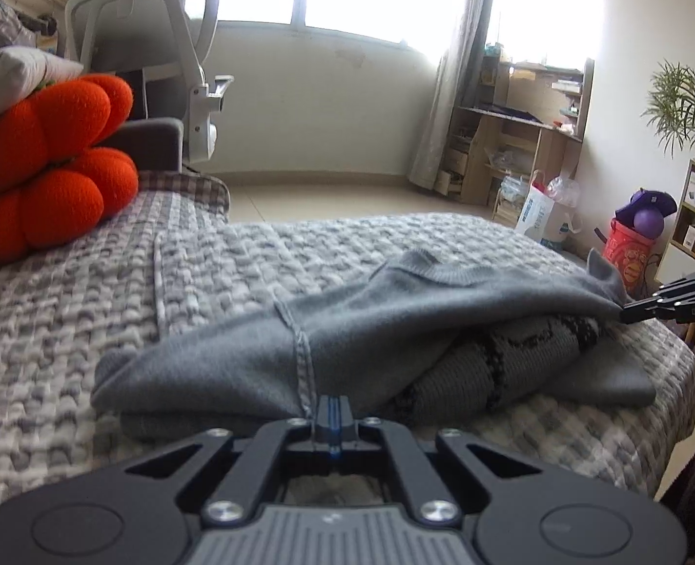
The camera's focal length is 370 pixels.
How far into the scene is pixel 529,137, counting from the camera? Reply in plain English.
I'd estimate 207 cm.
Depth to the orange segmented plush cushions at 63,202, please. Reply in plain English.
Maybe 35 cm.
How far off is the grey-and-white quilted bed cover at 66,316 from whoever took this picture? Reply in plain English.
It's 25 cm away.
How much deeper does pixel 94,236 sit in the image than pixel 254,293? Reply in plain English.
11 cm.
Please determine how far apart the soft grey knit sweater at 345,326 and the orange segmented plush cushions at 63,202 are. Reply in plain English.
approx 41 cm
Tell me which of pixel 477,234 and pixel 292,320 is more distant from the lens. Reply in plain English.
That would be pixel 477,234.
What distance is there between pixel 254,293 and the grey-and-white quilted bed cover at 66,316? Reply in plain English.
It's about 18 cm.
